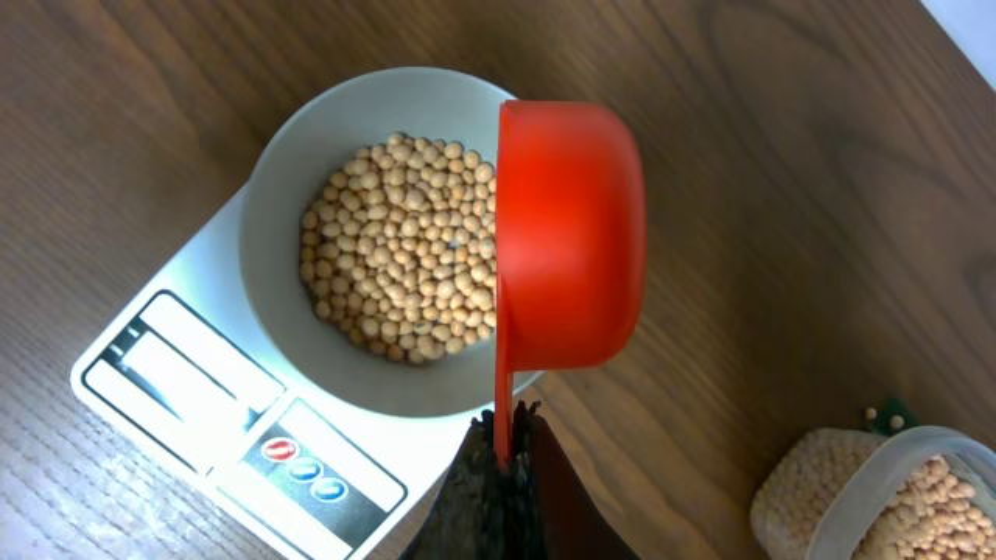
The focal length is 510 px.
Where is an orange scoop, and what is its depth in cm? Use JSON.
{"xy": [571, 203], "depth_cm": 8.7}
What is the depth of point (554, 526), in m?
0.06
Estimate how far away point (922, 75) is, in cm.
30.9
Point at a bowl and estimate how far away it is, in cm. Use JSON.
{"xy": [424, 101], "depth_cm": 18.3}
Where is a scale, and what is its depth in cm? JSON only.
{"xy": [316, 467], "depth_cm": 22.7}
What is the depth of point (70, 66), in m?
0.22
